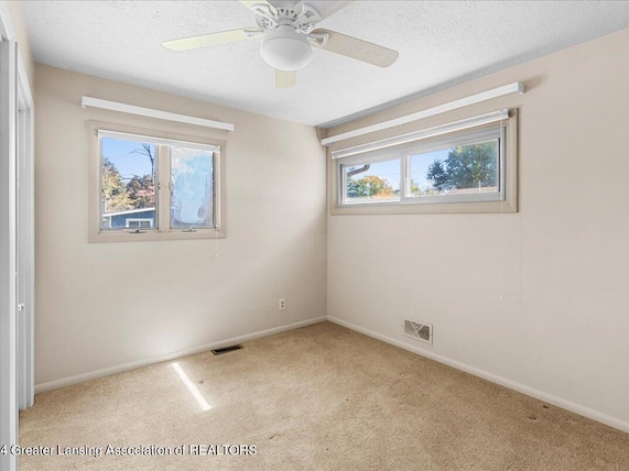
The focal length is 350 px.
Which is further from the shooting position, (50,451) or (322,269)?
(322,269)

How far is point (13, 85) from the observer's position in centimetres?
150

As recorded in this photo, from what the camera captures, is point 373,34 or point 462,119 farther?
point 462,119

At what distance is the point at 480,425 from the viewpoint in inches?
80.5

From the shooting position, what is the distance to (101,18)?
194 centimetres

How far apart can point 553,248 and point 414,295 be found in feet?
4.03

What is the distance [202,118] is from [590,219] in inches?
121

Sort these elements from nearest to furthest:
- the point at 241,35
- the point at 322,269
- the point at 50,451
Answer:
the point at 241,35, the point at 50,451, the point at 322,269

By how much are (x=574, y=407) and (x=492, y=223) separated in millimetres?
1295

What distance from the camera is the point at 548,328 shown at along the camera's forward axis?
229 centimetres

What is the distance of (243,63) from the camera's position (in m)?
2.44

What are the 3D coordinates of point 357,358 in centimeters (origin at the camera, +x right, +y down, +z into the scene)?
(38, 108, 307)

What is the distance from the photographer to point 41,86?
2503 millimetres

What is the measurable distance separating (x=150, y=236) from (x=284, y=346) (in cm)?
157

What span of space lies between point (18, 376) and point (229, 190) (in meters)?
2.02

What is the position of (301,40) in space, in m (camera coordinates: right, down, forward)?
(-0.06, -0.85, 1.52)

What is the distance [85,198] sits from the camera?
268 centimetres

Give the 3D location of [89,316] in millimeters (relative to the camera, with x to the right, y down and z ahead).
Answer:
(-1698, 613, 2716)

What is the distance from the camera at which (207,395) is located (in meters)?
2.48

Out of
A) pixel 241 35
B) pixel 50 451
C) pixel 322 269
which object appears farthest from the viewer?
pixel 322 269

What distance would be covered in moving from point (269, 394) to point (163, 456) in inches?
30.4

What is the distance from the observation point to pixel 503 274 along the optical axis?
2525 millimetres

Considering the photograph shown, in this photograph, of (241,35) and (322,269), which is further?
(322,269)
